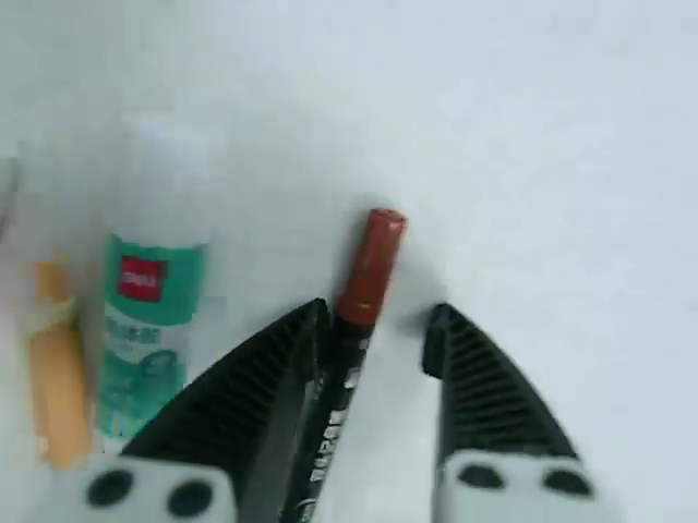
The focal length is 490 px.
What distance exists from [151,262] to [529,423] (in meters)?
0.077

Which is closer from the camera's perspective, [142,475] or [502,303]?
[142,475]

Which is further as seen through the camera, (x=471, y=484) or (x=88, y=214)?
(x=88, y=214)

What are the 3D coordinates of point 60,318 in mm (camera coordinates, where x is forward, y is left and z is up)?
(112, 68, -13)

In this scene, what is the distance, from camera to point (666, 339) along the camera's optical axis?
0.112 m

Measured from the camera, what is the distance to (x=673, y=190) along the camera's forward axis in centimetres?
10.0

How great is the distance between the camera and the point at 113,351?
0.103m

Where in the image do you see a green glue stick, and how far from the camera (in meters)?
(147, 328), 0.101 meters

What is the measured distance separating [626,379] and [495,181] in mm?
58

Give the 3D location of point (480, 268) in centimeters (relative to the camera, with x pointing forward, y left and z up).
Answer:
(10.8, -2.6, -0.1)

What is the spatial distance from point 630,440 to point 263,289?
0.097m

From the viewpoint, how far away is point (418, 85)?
0.095 meters

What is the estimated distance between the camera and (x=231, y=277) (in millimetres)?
111

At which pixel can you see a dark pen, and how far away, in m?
[371, 256], 0.105 m

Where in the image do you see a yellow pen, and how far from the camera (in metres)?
[60, 372], 0.114 metres

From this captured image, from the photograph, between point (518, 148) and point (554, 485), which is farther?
point (518, 148)

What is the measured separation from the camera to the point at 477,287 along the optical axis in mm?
109

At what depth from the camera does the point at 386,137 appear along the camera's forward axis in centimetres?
9.8

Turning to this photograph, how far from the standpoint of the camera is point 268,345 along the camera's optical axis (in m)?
0.105

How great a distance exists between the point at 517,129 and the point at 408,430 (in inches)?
2.99
